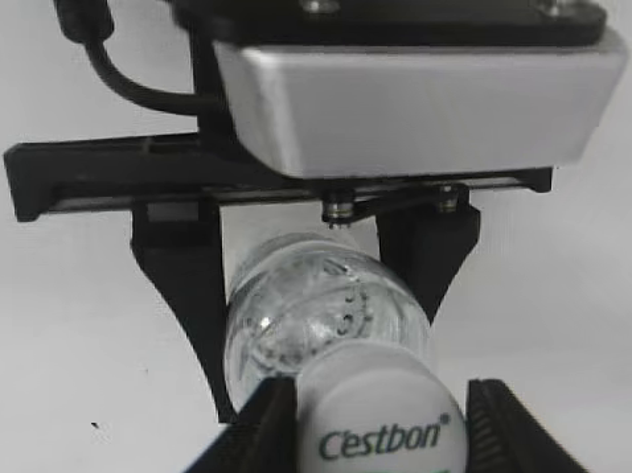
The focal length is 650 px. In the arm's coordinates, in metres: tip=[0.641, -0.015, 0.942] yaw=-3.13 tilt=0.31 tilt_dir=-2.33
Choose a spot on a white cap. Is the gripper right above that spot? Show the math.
White cap: pixel (381, 456)
Going straight down, the gripper lands at: (384, 428)
Offset right in the picture: about -0.003 m
Offset up in the picture: about 0.001 m
Picture right, in the arm's axes = (cos(yaw), sin(yaw)) = (cos(-3.13), sin(-3.13)) = (-1.000, -0.012)
Picture up, in the arm's axes = (-sin(yaw), cos(yaw)) = (0.012, -1.000)
Move = offset right * picture right + offset up * picture up = -0.003 * (-1.000, -0.012) + 0.001 * (0.012, -1.000) = (0.003, -0.001) m
Goal = tip + move = (0.641, -0.015) + (0.003, -0.001) = (0.644, -0.016) m
Length of the move = sqrt(0.003^2 + (-0.001)^2) = 0.003 m
Lined up (within 0.02 m)? 0.003 < 0.02, so yes
